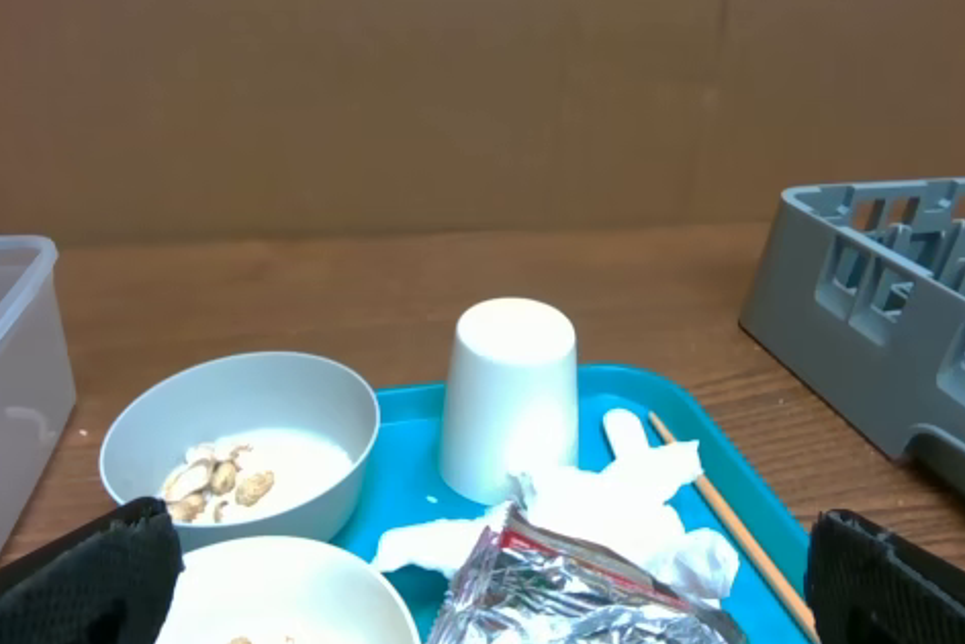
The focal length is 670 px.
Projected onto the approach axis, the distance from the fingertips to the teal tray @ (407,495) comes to 18.3 centimetres.
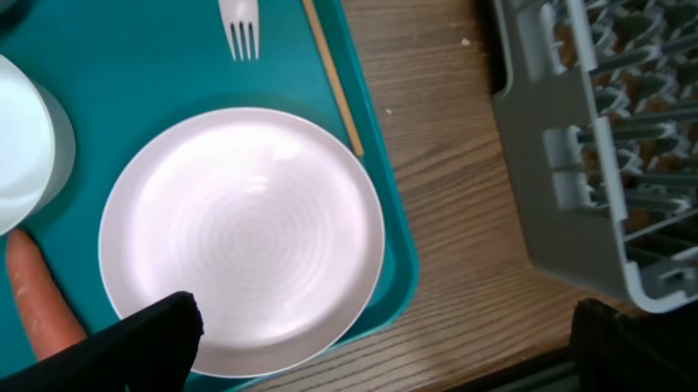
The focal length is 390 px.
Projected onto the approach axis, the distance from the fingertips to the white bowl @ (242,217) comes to 16.9 centimetres.
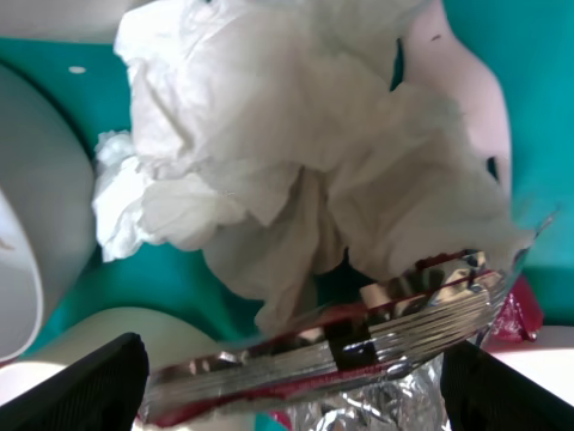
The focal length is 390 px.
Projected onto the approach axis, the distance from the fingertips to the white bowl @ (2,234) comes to 8.4 centimetres.
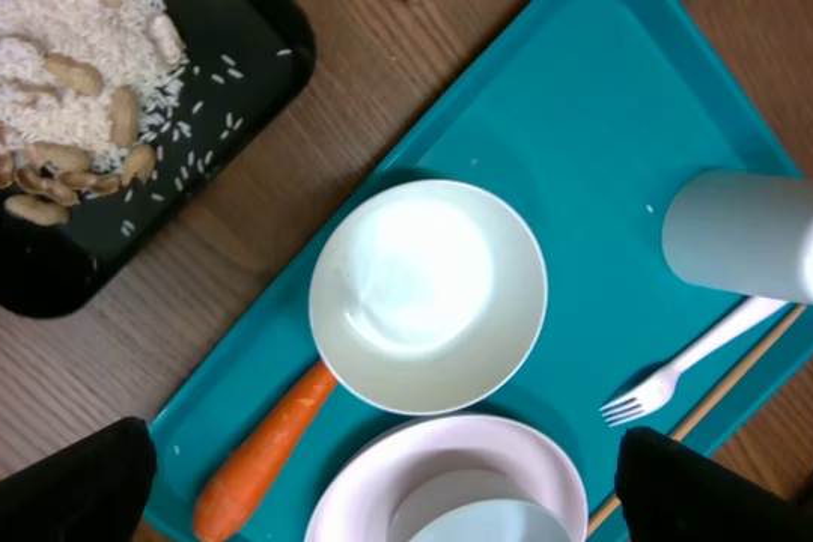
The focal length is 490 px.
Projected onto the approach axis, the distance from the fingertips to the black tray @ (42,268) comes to 15.4 centimetres.
